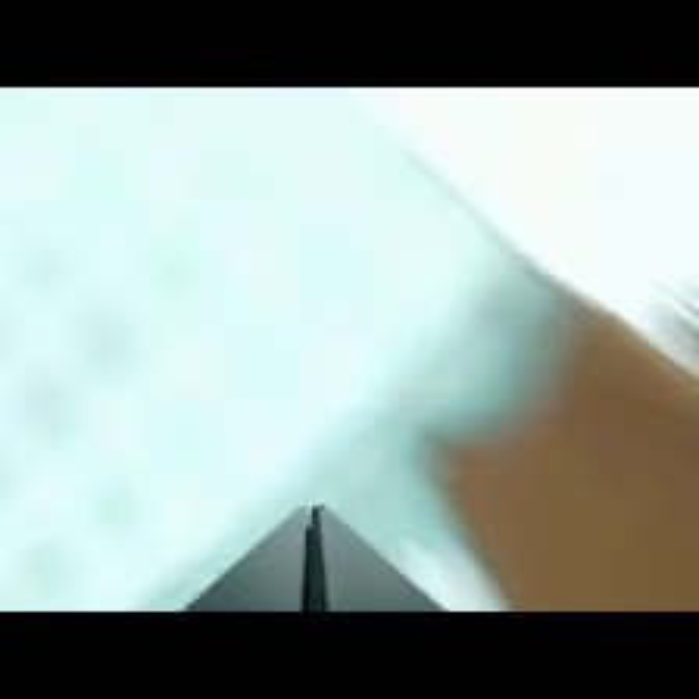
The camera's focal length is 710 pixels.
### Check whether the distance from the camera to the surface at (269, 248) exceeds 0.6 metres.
Nope.

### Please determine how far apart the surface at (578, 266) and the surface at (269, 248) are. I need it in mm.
193 millimetres.

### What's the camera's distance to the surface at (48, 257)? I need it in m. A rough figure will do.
0.53 metres.

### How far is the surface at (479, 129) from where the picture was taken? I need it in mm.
439 millimetres.

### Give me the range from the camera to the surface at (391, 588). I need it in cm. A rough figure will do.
14 centimetres.

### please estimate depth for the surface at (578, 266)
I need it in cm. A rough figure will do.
42 centimetres.

